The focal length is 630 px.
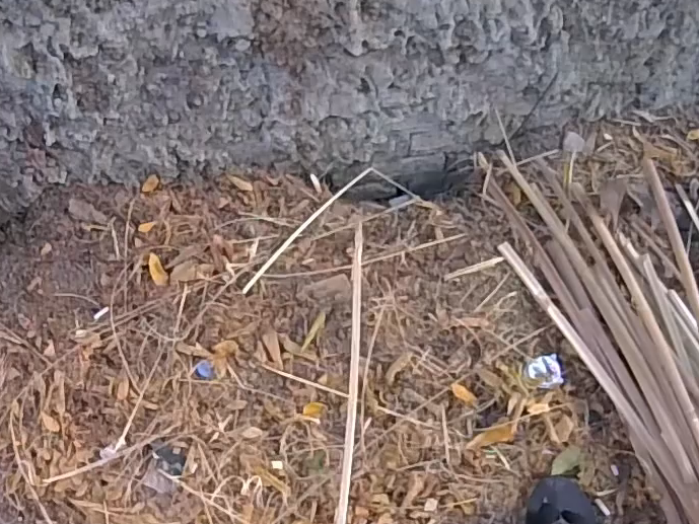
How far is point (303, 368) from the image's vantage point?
878 mm

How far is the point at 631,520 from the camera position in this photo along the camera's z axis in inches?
29.63

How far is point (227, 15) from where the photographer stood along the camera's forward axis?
0.782 m

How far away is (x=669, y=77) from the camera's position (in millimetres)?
992

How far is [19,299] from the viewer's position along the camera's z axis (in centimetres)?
87.3
